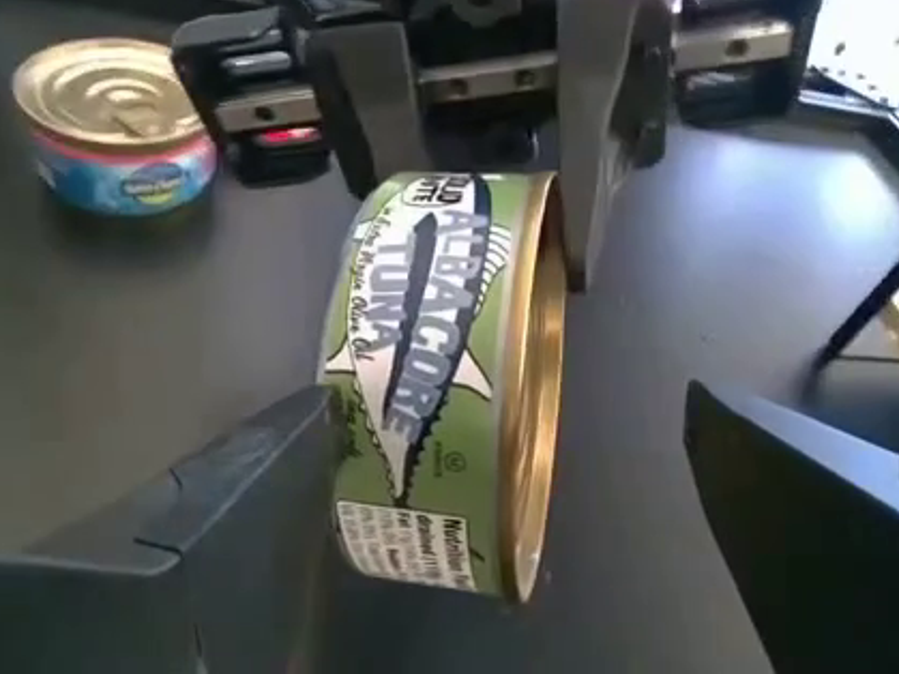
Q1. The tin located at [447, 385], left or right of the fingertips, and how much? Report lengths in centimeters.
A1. Close to 1.2 cm to the left.

